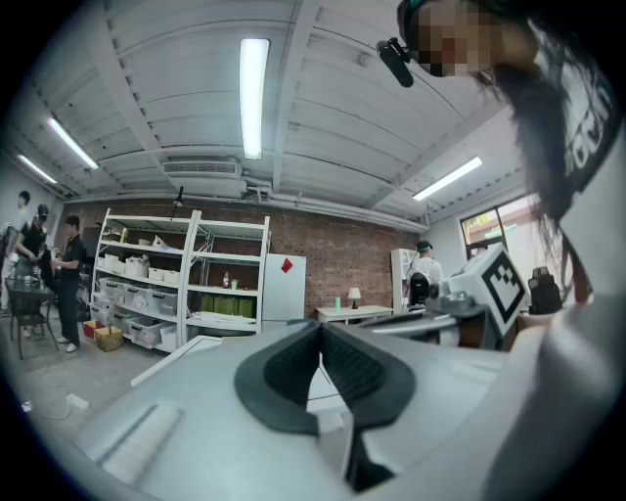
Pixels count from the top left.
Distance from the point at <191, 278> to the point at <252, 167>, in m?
~2.051 metres
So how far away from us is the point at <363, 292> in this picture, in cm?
Roughly 280.2 centimetres.
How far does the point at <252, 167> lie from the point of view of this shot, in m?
2.085 metres from the camera.
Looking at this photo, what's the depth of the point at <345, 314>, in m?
The point at <345, 314> sits about 2.018 metres away.
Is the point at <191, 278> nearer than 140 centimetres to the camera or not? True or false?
false
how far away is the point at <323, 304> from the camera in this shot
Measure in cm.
The depth is 253.8 centimetres.
